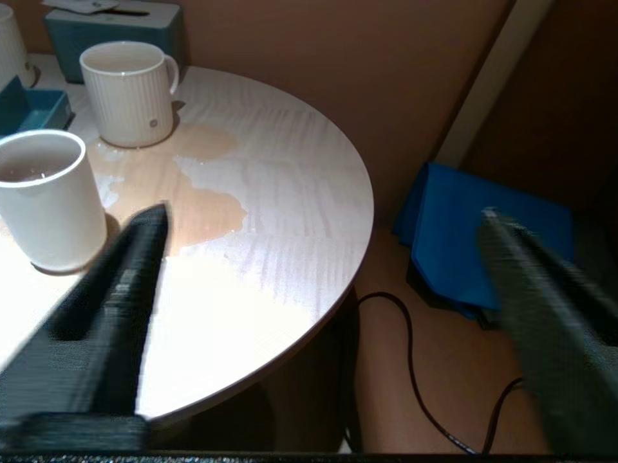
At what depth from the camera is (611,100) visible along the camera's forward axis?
2.170ft

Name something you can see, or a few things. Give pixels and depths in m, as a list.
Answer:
- spill puddle (187, 193): 0.442 m

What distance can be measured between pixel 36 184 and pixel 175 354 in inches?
6.05

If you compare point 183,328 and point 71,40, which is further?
point 71,40

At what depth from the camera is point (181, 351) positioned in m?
0.305

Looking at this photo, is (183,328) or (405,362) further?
(405,362)

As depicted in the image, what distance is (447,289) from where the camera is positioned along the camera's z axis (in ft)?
2.236

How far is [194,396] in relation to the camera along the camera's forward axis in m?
0.282

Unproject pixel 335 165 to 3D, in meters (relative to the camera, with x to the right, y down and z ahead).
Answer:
(0.032, -0.080, 0.503)

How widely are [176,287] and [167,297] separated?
13 mm

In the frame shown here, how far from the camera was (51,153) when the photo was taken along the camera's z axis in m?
0.327

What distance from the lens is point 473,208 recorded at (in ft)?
2.342

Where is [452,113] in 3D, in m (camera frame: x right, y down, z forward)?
(0.263, -0.217, 0.767)

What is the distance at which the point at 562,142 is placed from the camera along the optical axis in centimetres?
72.8

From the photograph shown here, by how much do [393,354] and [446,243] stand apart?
0.673 ft

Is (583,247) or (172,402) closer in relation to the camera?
(172,402)

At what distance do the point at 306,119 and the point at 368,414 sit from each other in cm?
42.5

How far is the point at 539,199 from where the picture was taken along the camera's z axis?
75.3 cm
